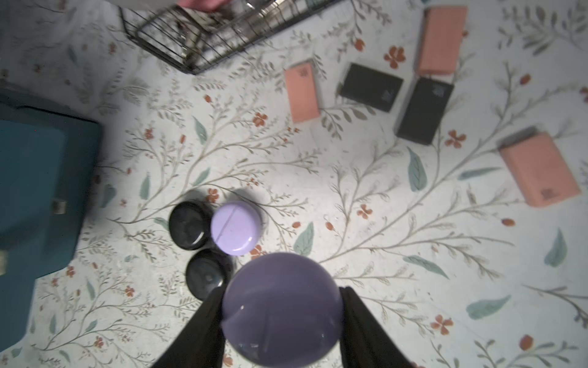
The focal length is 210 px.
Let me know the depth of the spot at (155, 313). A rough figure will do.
Approx. 0.24 m
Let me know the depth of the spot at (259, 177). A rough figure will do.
Approx. 0.21 m
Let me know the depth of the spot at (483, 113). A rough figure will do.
Approx. 0.16 m
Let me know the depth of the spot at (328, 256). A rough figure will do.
Approx. 0.19 m
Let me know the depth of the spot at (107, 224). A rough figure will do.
Approx. 0.26 m
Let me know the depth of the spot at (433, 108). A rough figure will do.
Approx. 0.16 m
